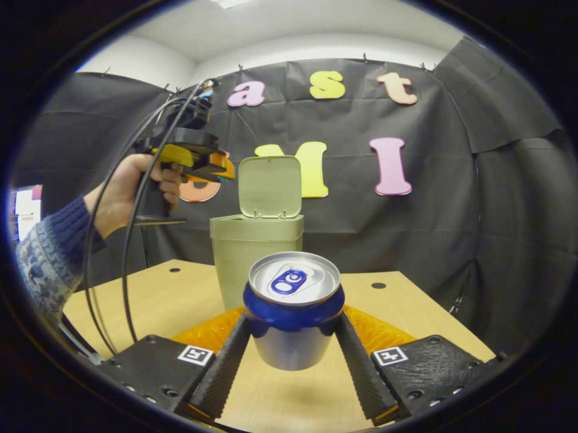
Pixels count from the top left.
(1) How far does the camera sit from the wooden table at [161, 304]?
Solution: 0.435 m.
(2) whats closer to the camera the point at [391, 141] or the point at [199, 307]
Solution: The point at [199, 307].
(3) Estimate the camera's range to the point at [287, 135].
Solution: 0.867 m.
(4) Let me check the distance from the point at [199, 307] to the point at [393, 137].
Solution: 1.045 m.
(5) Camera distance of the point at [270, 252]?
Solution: 0.379 m.
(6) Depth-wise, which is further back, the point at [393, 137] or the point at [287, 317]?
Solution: The point at [393, 137].
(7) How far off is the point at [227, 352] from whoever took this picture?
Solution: 0.070 m.
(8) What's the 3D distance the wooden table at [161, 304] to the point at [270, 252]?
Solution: 0.422 m.
